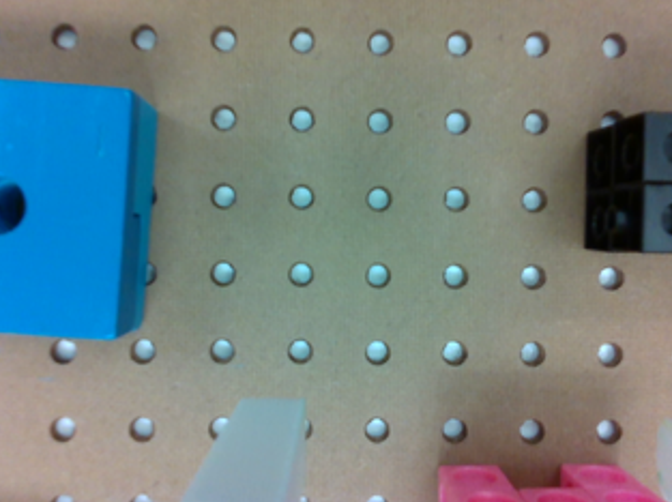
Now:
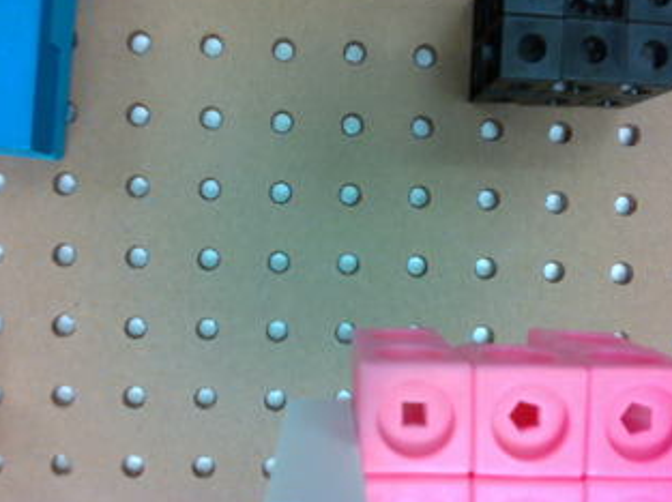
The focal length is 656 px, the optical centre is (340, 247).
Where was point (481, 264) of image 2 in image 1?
[604, 427]
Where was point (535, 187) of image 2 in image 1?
[661, 340]
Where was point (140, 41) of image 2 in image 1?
[224, 194]
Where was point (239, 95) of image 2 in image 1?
[331, 248]
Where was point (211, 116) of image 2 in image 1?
[300, 272]
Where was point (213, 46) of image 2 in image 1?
[302, 195]
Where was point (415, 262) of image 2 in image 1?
[529, 426]
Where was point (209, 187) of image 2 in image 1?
[299, 348]
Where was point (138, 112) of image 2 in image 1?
[222, 270]
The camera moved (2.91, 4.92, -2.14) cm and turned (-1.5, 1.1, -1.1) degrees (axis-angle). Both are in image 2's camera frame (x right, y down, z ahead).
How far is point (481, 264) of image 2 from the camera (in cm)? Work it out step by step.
In image 1: (604, 427)
Lens distortion: small
Corrected for the turn = (604, 427) rotated by (1.5, -1.1, 1.1) degrees = (584, 412)
Parallax in y = 412 - 264 = 148 px
Pixels from centre = 412 - 247 = 165 px
Depth = (focal length · move down - pixels from centre · move ahead) / parallax = (656 · 4.92 - 165 · (-2.14)) / 148 = (3227.52 - (-353.1)) / 148 = 3580.62 / 148 = 24.2 cm
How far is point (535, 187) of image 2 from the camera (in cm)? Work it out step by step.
In image 1: (661, 340)
Lens distortion: small
Corrected for the turn = (661, 340) rotated by (1.5, -1.1, 1.1) degrees = (643, 328)
Parallax in y = 328 - 187 = 141 px
Pixels from centre = 328 - 247 = 81 px
Depth = (focal length · move down - pixels from centre · move ahead) / parallax = (656 · 4.92 - 81 · (-2.14)) / 141 = (3227.52 - (-173.34)) / 141 = 3400.86 / 141 = 24.1 cm
